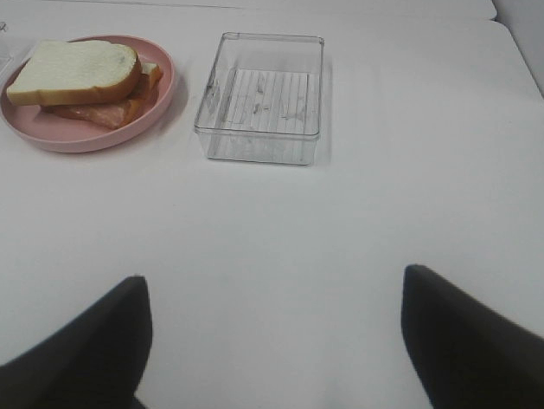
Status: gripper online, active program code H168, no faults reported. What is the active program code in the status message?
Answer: The active program code is H168.
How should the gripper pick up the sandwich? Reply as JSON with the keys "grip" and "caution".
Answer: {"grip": "Close gently on opposite sides of the sandwich, holding both bread and filling", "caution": "Avoid squeezing hard, as the bread is soft and the filling may slip out"}
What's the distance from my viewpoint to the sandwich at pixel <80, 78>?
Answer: about 48.4 cm
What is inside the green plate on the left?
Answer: The plate on the left is pink rather than green, and it holds a sandwich.
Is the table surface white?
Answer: Yes, the table surface is white.
